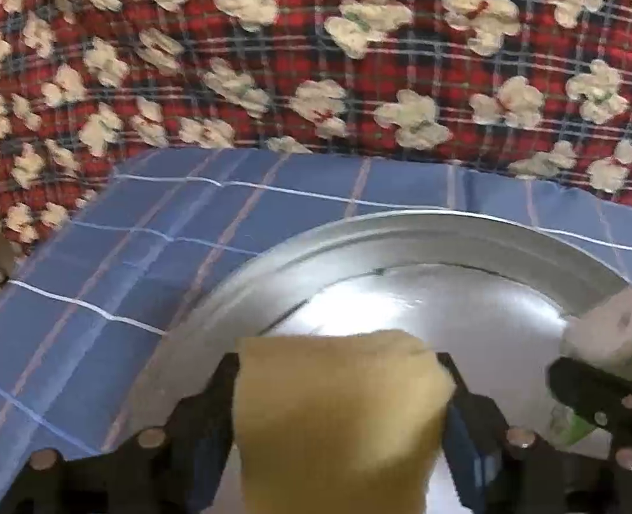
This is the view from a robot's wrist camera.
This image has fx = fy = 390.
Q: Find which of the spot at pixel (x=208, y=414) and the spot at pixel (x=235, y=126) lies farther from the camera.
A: The spot at pixel (x=235, y=126)
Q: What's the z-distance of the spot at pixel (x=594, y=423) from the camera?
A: 96 millimetres
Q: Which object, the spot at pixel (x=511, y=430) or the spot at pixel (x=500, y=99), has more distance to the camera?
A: The spot at pixel (x=500, y=99)
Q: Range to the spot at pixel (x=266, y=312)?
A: 219 millimetres
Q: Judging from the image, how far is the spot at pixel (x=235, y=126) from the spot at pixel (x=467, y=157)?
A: 267 millimetres
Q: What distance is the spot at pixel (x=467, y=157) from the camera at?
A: 386 millimetres
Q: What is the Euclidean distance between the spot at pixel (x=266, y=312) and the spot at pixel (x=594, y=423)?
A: 174 millimetres
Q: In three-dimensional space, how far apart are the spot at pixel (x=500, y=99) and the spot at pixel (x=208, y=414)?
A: 369 millimetres
